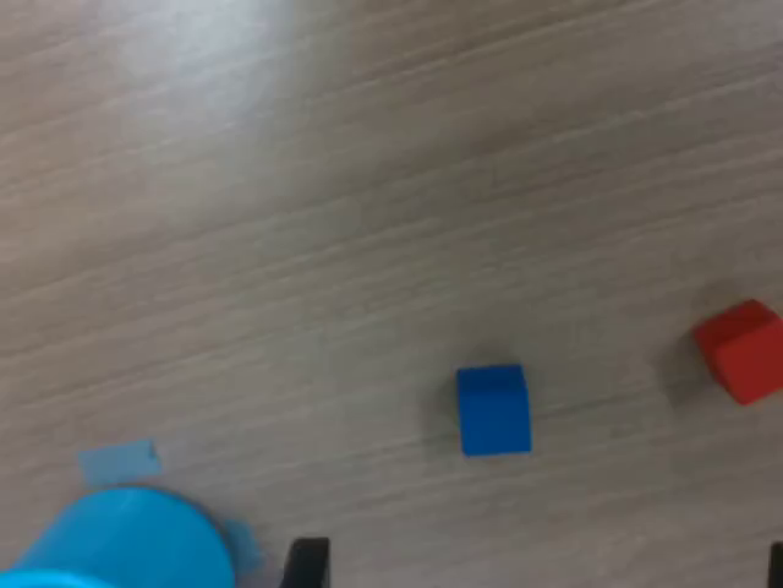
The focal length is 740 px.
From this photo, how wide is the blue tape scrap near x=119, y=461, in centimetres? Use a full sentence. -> The blue tape scrap near x=119, y=461 measures 1.7 cm across.
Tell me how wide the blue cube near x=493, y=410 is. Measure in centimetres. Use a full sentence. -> Measured across, the blue cube near x=493, y=410 comes to 2.6 cm.
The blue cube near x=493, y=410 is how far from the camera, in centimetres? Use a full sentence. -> From where the picture was taken, the blue cube near x=493, y=410 is about 27.2 cm away.
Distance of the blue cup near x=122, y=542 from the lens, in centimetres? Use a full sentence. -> The camera is separated from the blue cup near x=122, y=542 by 27.3 cm.
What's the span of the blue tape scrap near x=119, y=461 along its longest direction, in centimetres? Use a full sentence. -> The overall length of the blue tape scrap near x=119, y=461 works out to 3.3 cm.
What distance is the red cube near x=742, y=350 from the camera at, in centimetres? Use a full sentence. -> The photo places the red cube near x=742, y=350 at a depth of 26.3 cm.
